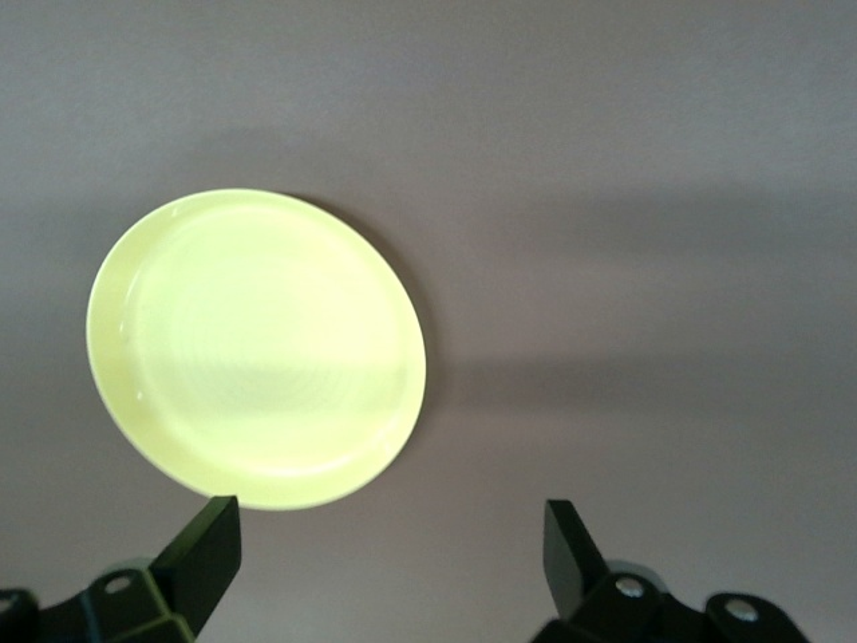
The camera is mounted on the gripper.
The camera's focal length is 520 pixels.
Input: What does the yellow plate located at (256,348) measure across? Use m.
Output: 0.187 metres
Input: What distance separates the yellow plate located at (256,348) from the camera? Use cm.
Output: 29.3 centimetres
